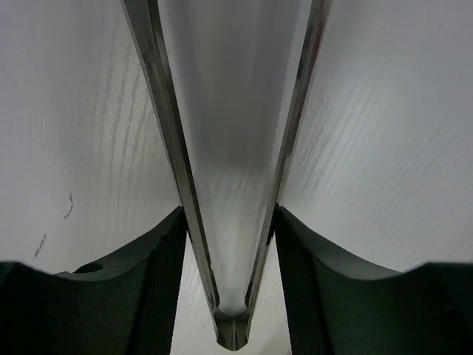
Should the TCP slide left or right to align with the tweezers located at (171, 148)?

left

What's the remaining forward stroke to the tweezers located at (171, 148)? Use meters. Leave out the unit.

0.016

